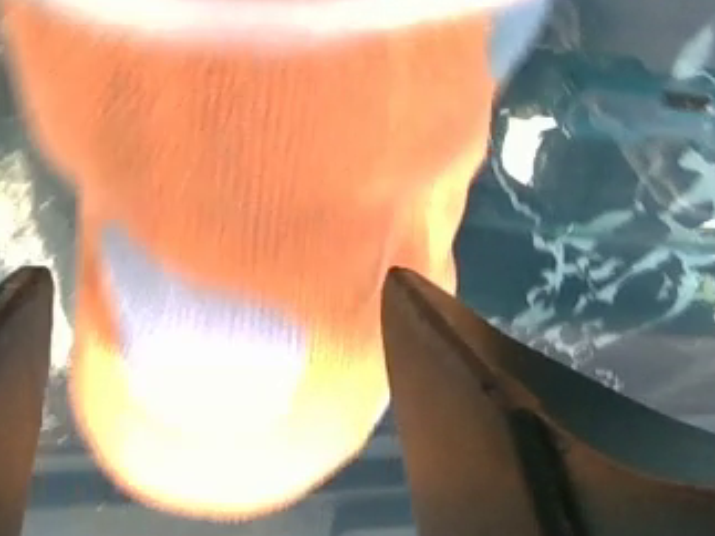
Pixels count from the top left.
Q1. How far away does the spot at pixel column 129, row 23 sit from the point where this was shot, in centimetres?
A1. 10.7 centimetres

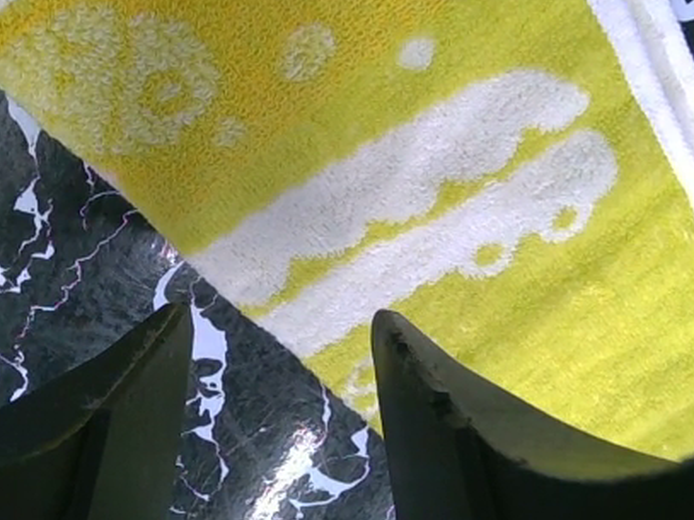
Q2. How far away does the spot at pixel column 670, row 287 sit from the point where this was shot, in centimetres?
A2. 20.4 centimetres

